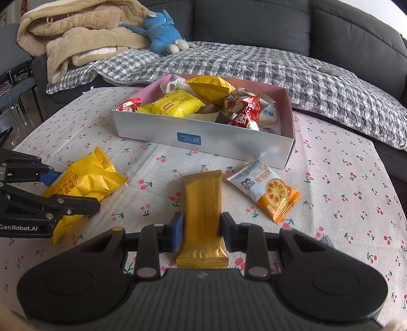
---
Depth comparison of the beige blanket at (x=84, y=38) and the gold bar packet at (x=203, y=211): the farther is the beige blanket.
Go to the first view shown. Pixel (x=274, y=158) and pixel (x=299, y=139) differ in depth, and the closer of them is pixel (x=274, y=158).
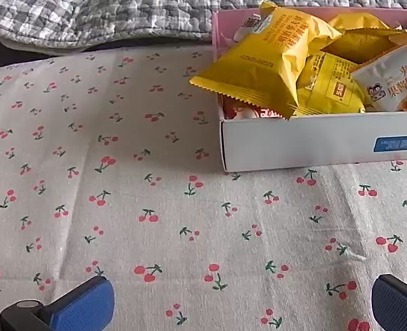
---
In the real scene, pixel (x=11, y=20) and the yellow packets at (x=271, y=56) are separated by 38.1 cm, point to point.
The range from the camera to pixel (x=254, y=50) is 26.4 cm.
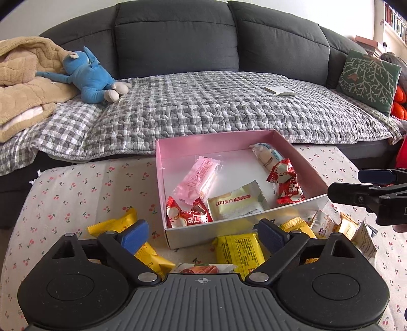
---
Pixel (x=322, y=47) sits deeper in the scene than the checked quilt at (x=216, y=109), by 34.7 cm.
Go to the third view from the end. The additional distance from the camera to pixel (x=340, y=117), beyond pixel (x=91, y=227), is 14.0 cm.
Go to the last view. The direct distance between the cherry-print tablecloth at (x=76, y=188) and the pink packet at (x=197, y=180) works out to 23.6 cm.
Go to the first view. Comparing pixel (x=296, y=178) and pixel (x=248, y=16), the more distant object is pixel (x=248, y=16).
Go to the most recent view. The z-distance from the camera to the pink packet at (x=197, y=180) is 28.6 cm.
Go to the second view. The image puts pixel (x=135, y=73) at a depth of 41.9 cm.
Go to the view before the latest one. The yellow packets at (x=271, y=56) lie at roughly 25.8 cm from the camera.
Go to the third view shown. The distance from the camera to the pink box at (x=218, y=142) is 37.7 cm.
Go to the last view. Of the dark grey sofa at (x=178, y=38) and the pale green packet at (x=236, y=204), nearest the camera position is the pale green packet.
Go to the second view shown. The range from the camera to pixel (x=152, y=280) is 24.3 cm.
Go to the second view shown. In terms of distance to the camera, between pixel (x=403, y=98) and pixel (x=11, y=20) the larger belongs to pixel (x=11, y=20).
